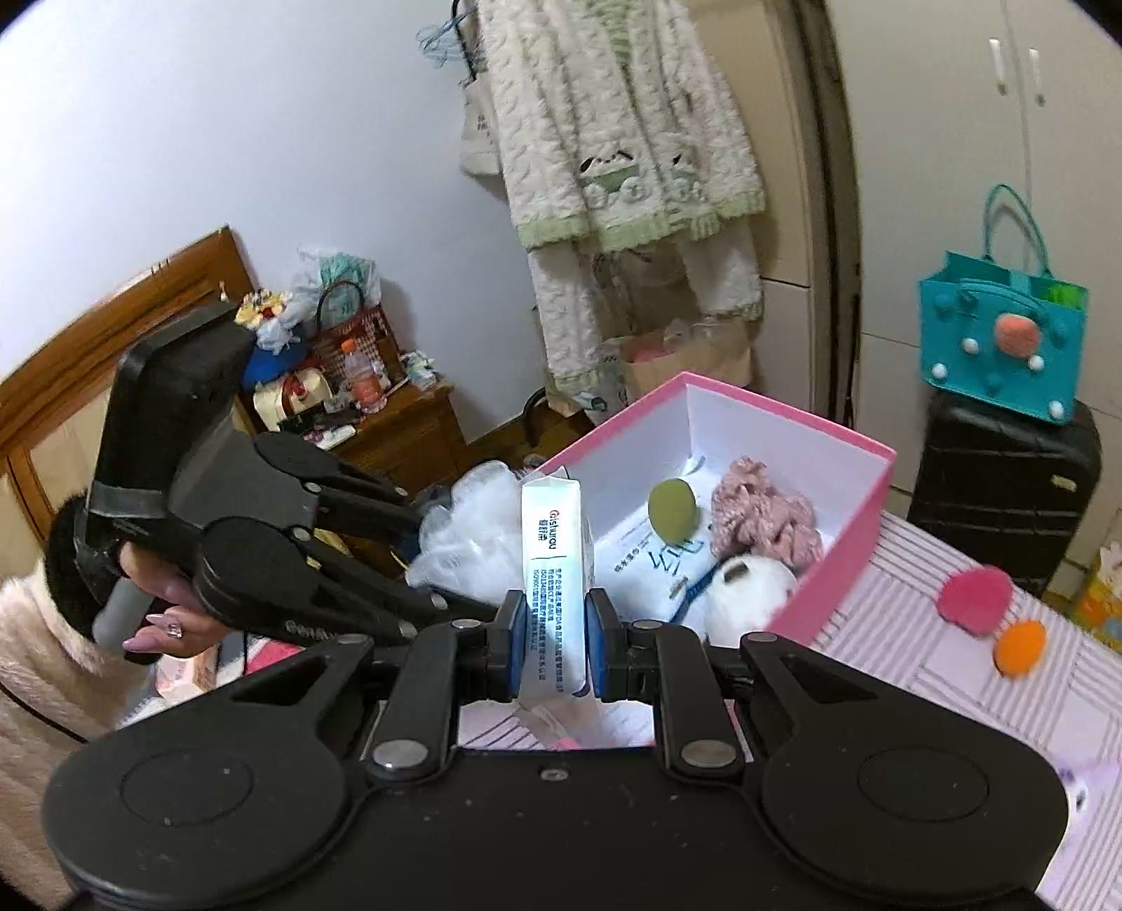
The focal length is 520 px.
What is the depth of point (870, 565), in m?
0.354
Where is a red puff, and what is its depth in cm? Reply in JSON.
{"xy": [977, 596], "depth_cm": 26.7}
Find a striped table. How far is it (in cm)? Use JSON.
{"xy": [912, 673], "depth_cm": 27.6}
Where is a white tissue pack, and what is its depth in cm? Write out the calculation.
Pixel: (556, 561)
Endpoints: (524, 590), (587, 591)
Span in the image = √((587 − 524)² + (591 − 590)²) = 63 px
Physical span ≈ 1.8 cm
Distance = focal length × physical span / span in the image = 520 × 1.8 / 63 = 14.9 cm
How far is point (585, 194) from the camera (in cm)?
81.8
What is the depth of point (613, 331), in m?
1.437
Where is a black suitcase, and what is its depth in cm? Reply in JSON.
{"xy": [1003, 484], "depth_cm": 61.5}
